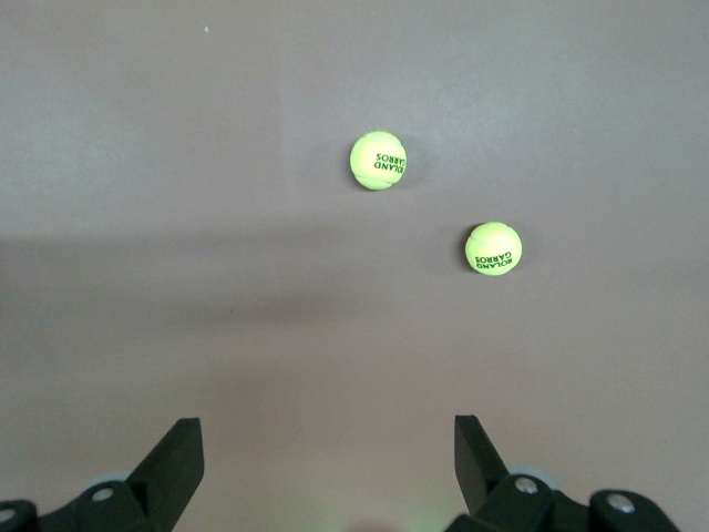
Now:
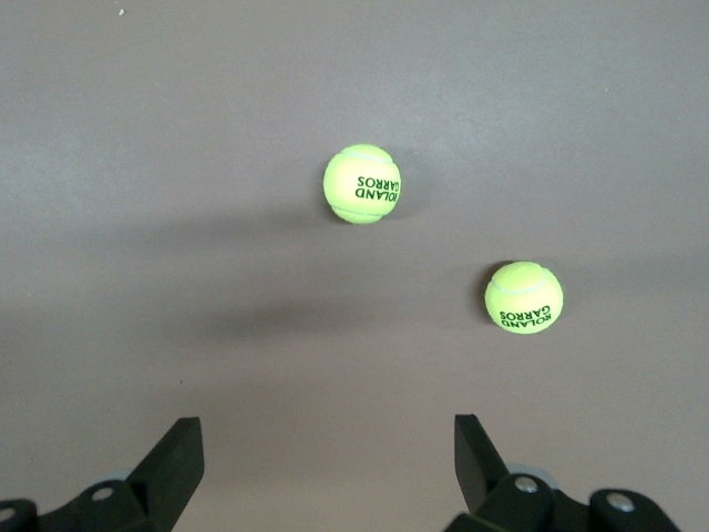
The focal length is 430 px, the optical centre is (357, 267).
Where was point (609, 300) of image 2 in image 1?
[559, 256]
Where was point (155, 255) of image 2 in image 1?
[219, 210]
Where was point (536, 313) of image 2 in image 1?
[501, 257]
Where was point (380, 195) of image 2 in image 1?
[391, 167]
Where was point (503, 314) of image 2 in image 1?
[477, 258]
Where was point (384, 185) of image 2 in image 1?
[395, 160]
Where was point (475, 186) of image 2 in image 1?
[461, 166]
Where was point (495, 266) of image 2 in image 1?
[473, 226]
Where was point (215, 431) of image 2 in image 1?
[256, 351]
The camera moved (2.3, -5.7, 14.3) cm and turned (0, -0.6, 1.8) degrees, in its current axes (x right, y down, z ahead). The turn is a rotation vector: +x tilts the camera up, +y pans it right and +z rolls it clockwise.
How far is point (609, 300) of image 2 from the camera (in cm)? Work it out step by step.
In image 1: (559, 256)
Lens distortion: small
Without the rotation = (559, 256) rotated by (0, 0.6, -1.8) degrees = (564, 250)
Disparity in y = 250 - 300 = -50 px
Pixels from centre = 250 - 267 = -17 px
Depth = (focal length * move down - pixels from centre * move ahead) / disparity = (430 * (-5.7) - (-17) * 14.3) / (-50) = (-2451 - (-243.1)) / (-50) = -2207.9 / (-50) = 44.2 cm
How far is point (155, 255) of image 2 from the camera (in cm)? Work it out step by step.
In image 1: (219, 210)
Lens distortion: small
Without the rotation = (219, 210) rotated by (0, 0.6, -1.8) degrees = (222, 214)
Disparity in x = 222 - 155 = 67 px
Pixels from centre = 222 - 357 = -135 px
Depth = (focal length * move right - pixels from centre * move ahead) / disparity = (430 * 2.3 - (-135) * 14.3) / 67 = (989 - (-1930.5)) / 67 = 2919.5 / 67 = 43.6 cm
